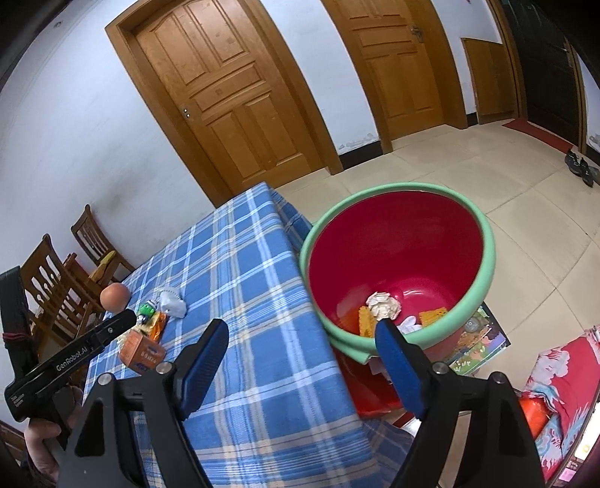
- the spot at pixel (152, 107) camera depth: 1.023 m
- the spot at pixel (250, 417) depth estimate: 0.156 m
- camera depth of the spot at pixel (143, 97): 0.951 m
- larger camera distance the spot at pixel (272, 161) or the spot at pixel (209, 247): The spot at pixel (272, 161)
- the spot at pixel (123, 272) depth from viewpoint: 1.690 m
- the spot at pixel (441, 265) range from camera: 0.359 m
